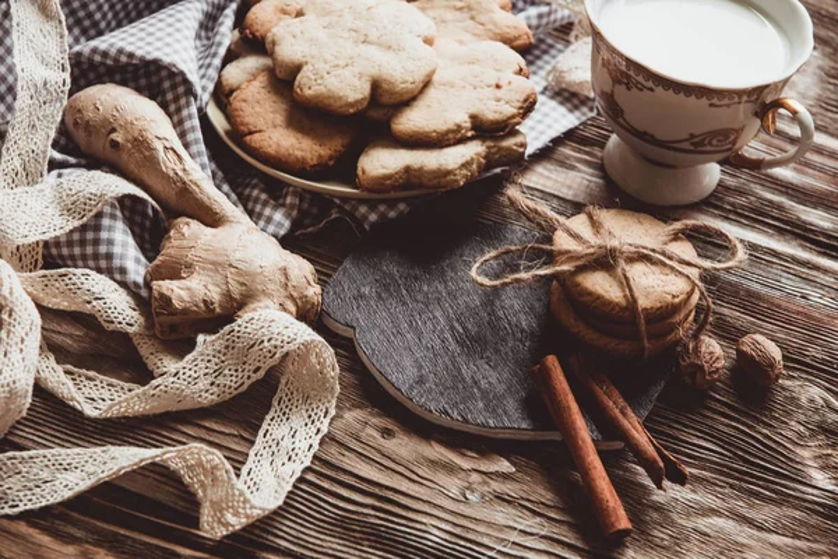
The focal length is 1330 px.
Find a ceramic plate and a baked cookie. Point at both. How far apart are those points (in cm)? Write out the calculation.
Ceramic plate: at (313, 185), depth ≈ 61.4 cm
Baked cookie: at (435, 162), depth ≈ 60.5 cm
Difference across the image ≈ 5.7 cm
Depth difference = 61.4 - 60.5 = 0.9 cm
Distance = sqrt(difference across the image^2 + depth difference^2) = sqrt(5.7^2 + 0.9^2) = 5.8 cm
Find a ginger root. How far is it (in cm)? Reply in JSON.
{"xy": [204, 229], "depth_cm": 58.1}
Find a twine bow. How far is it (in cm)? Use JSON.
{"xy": [613, 256], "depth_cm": 55.9}
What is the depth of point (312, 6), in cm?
64.7
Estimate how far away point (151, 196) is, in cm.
60.6
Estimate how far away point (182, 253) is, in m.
0.572
